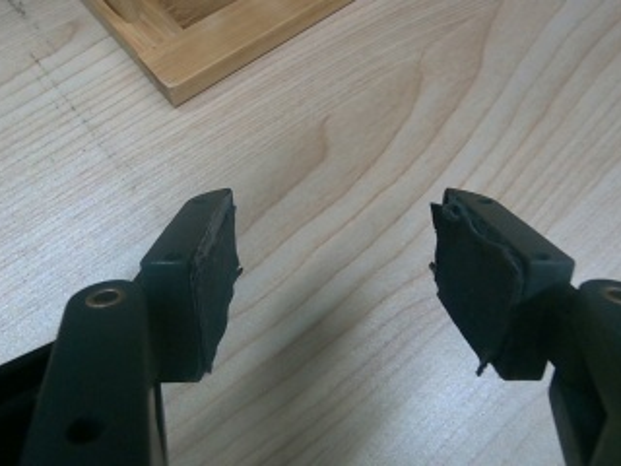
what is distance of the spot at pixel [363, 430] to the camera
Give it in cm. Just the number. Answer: 12.5
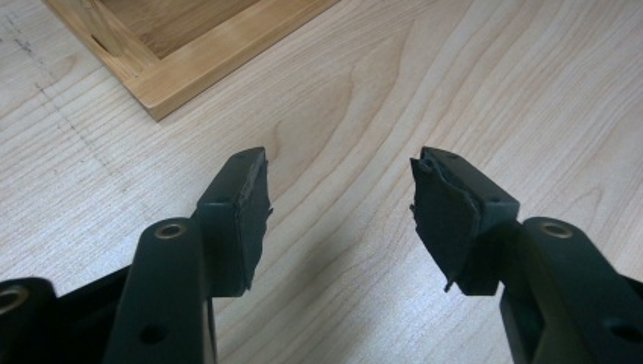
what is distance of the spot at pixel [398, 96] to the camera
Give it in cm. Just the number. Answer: 17.4
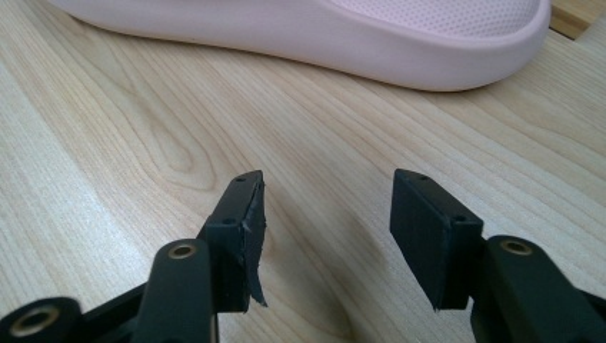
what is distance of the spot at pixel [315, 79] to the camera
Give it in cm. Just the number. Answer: 15.1
